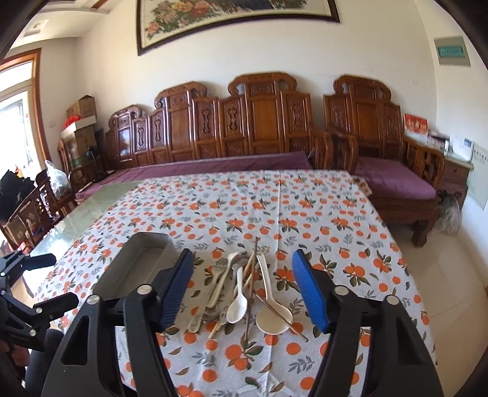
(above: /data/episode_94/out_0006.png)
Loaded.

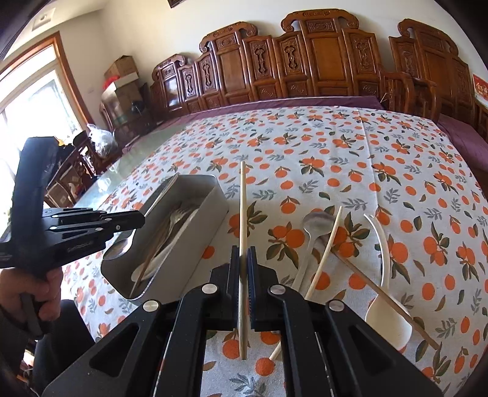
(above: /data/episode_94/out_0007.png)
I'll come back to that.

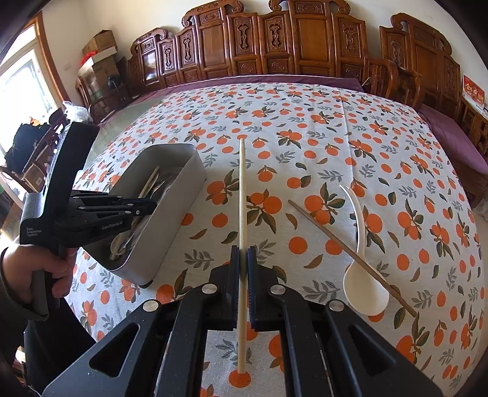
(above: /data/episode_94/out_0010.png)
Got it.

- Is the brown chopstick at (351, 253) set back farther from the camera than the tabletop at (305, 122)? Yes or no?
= no
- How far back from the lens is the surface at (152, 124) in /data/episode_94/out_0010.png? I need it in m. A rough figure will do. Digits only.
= 0.5
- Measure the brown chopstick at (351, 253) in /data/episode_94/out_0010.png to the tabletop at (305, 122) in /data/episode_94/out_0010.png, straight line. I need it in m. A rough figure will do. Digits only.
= 0.3
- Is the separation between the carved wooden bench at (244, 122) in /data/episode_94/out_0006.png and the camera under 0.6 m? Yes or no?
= no
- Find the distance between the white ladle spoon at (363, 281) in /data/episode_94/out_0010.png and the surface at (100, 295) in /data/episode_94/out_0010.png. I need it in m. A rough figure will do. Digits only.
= 0.3
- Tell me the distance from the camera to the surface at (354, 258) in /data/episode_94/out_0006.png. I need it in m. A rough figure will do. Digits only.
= 0.3
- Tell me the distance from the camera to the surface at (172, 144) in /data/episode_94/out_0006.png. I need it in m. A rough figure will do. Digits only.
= 1.5
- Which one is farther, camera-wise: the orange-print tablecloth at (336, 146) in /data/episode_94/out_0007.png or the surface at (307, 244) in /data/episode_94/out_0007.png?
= orange-print tablecloth at (336, 146) in /data/episode_94/out_0007.png
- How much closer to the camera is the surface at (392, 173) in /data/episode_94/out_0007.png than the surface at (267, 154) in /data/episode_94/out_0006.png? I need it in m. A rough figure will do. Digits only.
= 1.1
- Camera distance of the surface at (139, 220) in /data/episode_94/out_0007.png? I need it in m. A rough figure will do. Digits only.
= 0.2
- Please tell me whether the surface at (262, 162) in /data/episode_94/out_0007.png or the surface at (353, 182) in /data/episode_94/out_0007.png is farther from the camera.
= surface at (262, 162) in /data/episode_94/out_0007.png
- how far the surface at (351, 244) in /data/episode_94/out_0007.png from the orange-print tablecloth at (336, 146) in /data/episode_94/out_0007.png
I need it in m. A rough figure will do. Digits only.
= 0.2
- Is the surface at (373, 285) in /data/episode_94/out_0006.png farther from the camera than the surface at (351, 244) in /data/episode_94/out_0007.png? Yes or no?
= yes
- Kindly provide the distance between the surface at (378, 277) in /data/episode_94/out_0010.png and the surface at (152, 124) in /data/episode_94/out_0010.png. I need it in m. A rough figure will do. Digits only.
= 0.6
